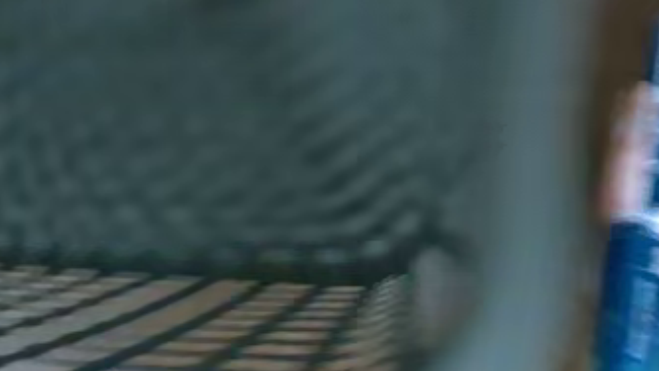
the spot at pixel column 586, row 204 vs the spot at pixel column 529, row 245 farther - the spot at pixel column 586, row 204
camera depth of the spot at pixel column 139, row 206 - 44.1 centimetres
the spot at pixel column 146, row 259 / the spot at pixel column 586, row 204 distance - 29.2 centimetres
